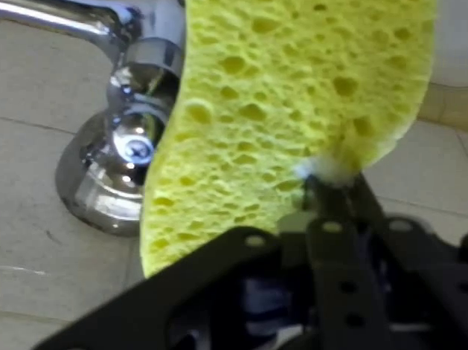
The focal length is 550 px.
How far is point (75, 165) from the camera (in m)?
0.258
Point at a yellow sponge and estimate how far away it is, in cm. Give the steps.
Location: (303, 48)
Edges: (175, 102), (408, 128)
Size in pixels = sqrt((408 - 175)^2 + (128 - 102)^2) = 234 px
Actual size ≈ 6.1 cm
Depth = focal length * actual size / size in pixels = 550 * 6.1 / 234 = 14.3 cm
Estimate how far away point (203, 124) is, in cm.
14.1
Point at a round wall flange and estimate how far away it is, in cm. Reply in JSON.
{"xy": [102, 174], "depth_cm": 25.2}
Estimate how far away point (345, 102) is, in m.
0.142
